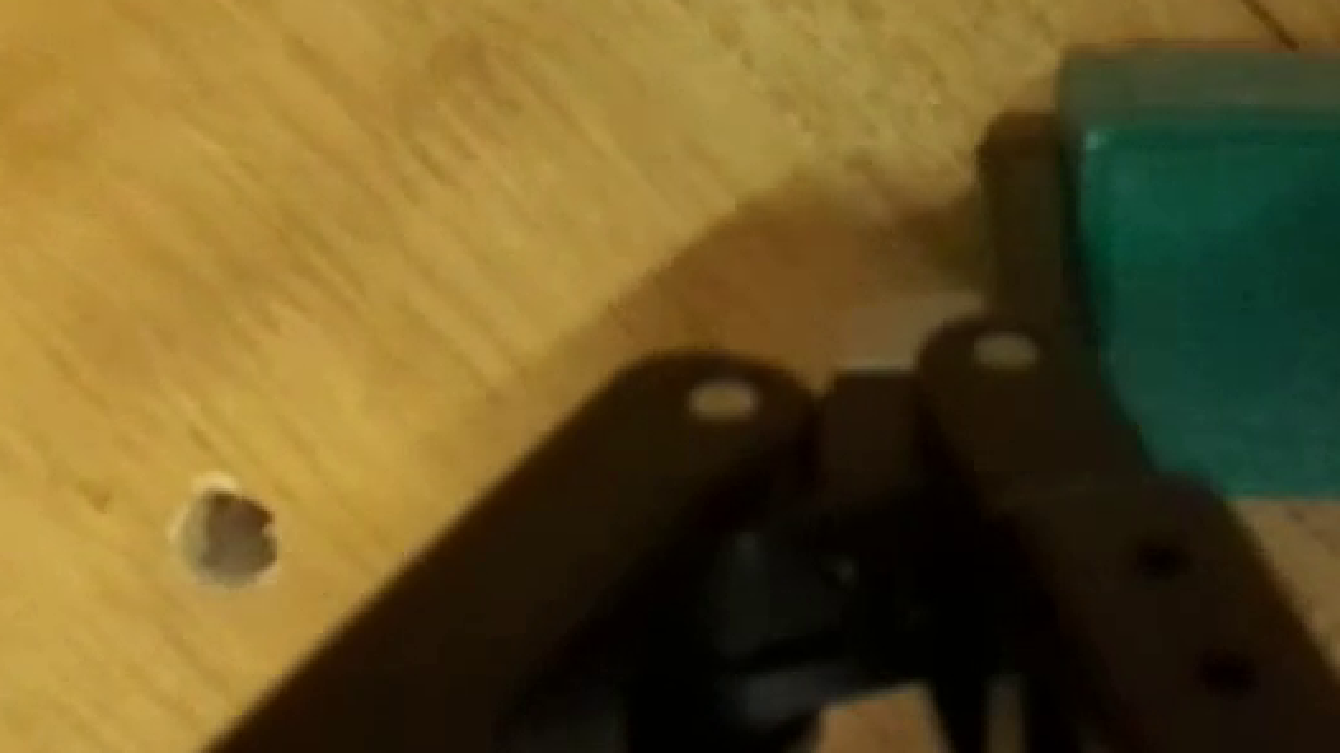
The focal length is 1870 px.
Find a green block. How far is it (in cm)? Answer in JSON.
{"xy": [1290, 179], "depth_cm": 14.9}
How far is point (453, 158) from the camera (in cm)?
17.9
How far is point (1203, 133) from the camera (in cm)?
14.8
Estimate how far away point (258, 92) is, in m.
0.178
